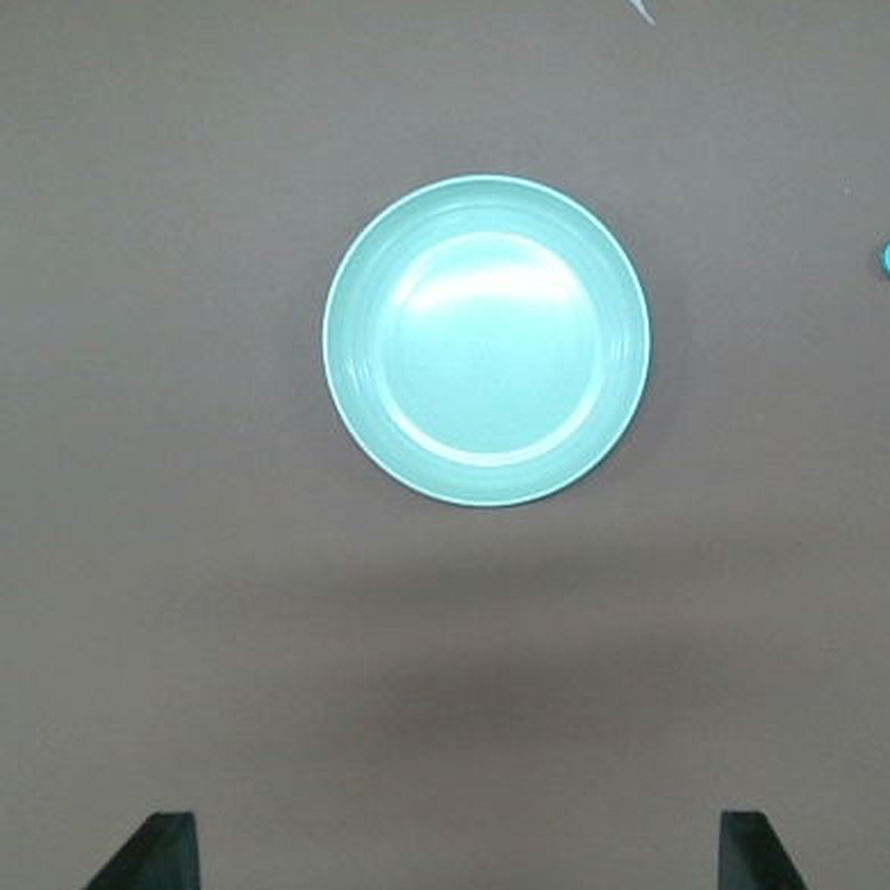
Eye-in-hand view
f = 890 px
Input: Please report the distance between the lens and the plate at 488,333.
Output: 54.9 centimeters
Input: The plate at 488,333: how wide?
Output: 19.7 centimeters
